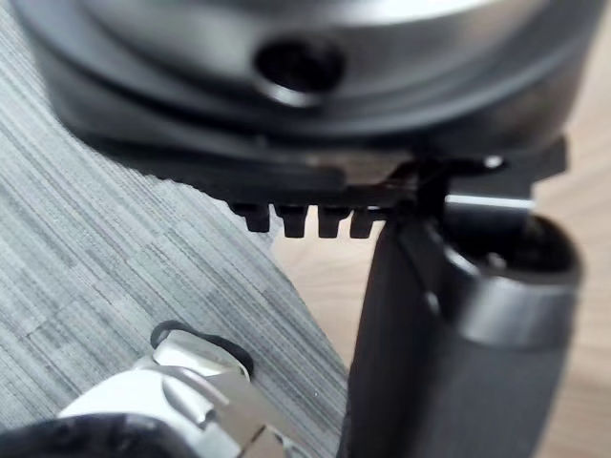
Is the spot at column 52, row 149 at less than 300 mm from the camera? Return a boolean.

False

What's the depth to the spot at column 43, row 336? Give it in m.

About 0.481 m.

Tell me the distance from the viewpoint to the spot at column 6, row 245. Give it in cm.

That's 48.7 cm.

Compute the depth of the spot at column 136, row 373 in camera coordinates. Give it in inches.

Roughly 4.1 in from the viewpoint.

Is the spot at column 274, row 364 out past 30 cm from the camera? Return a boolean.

True

